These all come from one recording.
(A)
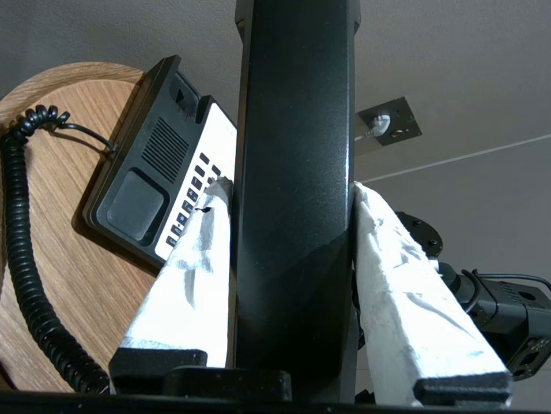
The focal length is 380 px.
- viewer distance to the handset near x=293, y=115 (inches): 4.1
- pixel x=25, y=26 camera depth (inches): 16.7
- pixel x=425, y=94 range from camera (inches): 26.7
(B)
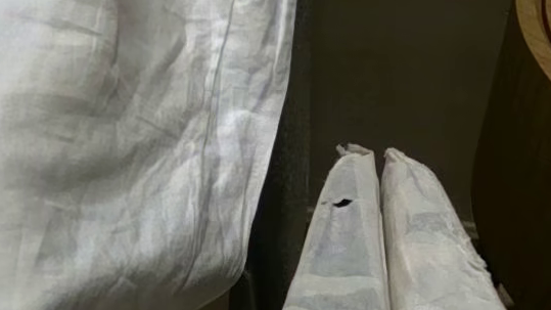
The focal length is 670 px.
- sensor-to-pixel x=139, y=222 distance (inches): 10.5
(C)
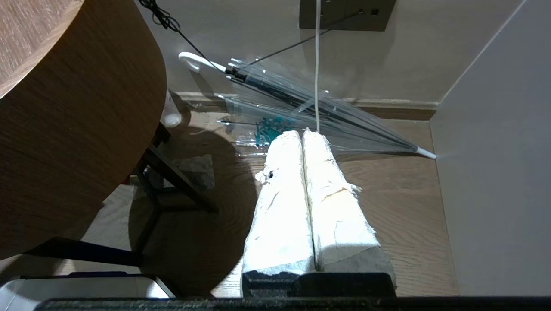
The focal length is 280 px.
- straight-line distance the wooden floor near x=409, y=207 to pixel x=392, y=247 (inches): 4.5
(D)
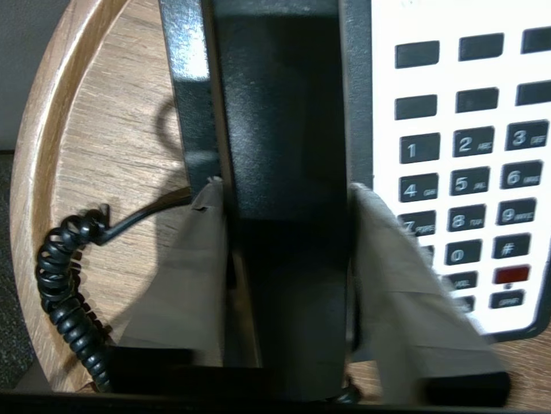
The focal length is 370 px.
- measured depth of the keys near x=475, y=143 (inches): 6.3
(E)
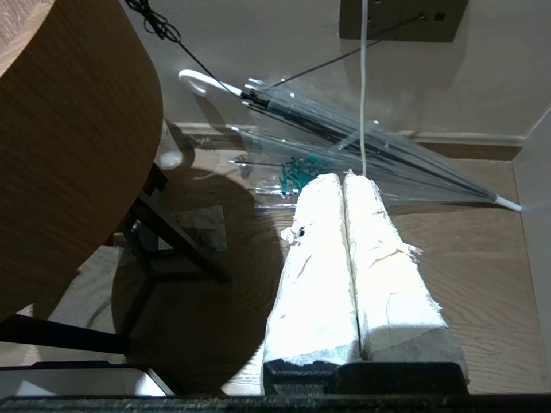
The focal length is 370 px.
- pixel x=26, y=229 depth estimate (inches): 10.3
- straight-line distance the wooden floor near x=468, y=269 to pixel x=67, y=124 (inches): 28.0
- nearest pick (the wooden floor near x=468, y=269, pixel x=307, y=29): pixel x=307, y=29
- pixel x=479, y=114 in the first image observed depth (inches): 29.3
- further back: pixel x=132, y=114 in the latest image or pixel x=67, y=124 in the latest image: pixel x=132, y=114 in the latest image
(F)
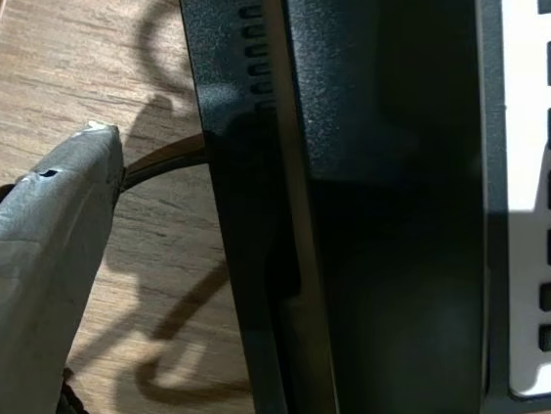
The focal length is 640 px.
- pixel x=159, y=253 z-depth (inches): 8.0
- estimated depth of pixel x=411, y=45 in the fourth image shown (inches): 5.7
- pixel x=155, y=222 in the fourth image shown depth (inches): 7.6
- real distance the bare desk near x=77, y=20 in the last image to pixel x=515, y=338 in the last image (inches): 6.2
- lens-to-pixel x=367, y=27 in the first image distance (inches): 20.7
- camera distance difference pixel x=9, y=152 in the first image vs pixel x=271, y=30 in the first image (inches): 6.7
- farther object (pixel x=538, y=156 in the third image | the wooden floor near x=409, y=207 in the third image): wooden floor near x=409, y=207 in the third image
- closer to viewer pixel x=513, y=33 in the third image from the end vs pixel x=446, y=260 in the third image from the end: pixel x=513, y=33 in the third image from the end
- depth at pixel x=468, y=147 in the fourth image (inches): 6.3
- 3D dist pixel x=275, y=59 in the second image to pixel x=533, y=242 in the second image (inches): 7.1
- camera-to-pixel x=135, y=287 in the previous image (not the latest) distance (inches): 29.8
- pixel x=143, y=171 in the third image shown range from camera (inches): 29.4
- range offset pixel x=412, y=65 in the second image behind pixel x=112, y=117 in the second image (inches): 19.0
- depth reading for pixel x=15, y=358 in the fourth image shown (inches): 14.0
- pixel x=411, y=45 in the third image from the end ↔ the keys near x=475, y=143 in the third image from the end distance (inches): 1.9
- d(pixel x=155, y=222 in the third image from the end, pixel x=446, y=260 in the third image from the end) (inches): 5.6
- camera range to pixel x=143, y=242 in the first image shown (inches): 13.9
